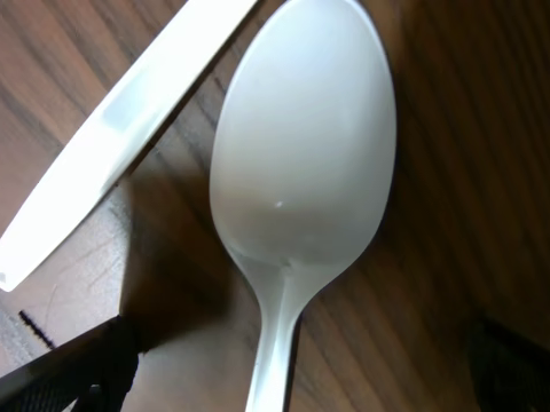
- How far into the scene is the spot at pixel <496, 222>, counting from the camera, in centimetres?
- Roughly 8.2 cm.
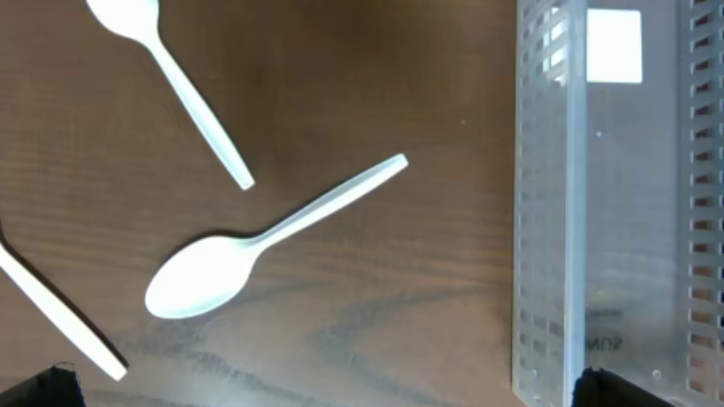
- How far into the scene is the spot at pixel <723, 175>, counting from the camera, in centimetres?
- Roughly 31.2 cm.
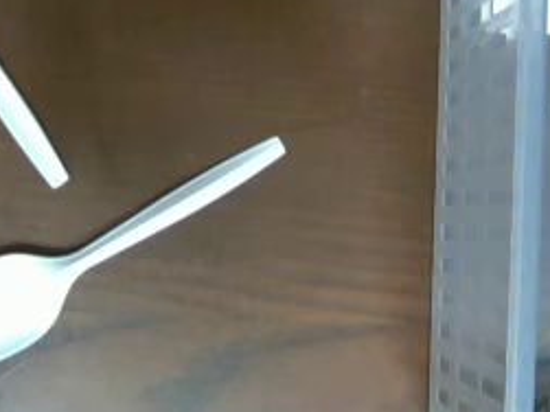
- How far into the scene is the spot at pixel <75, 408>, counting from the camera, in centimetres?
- Roughly 28.4 cm.
